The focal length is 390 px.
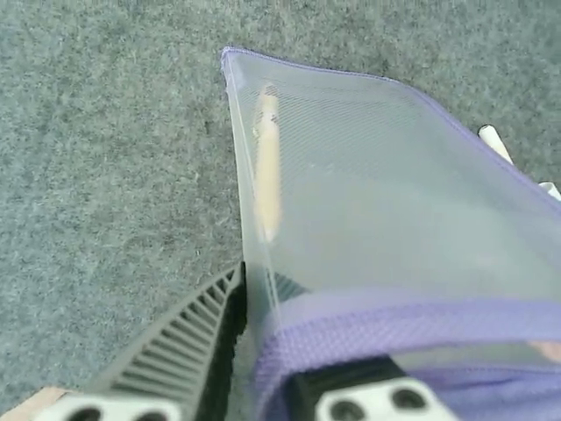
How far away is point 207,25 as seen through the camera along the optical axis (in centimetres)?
25.1

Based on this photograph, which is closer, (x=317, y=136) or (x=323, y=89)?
(x=317, y=136)

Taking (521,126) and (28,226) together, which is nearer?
(28,226)

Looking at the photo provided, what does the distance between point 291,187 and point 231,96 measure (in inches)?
3.24

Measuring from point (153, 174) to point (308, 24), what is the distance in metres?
0.143

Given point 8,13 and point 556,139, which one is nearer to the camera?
point 8,13

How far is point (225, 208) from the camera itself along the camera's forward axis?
26.0 cm

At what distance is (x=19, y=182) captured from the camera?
0.229m

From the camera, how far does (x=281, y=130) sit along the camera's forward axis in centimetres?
23.2

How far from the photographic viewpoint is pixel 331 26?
0.272 m

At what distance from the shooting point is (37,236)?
9.18 inches

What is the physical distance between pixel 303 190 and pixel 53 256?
15.4cm

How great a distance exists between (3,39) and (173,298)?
18.0cm

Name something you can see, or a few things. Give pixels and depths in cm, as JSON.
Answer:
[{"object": "pouch", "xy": [378, 201], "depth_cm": 22.0}]

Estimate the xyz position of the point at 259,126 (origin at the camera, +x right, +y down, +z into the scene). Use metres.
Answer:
(-0.012, -0.049, 0.230)

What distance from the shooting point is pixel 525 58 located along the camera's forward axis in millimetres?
312

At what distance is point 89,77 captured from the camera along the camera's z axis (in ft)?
0.774

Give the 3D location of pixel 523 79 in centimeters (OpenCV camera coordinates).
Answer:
(19.3, -10.4, 31.3)
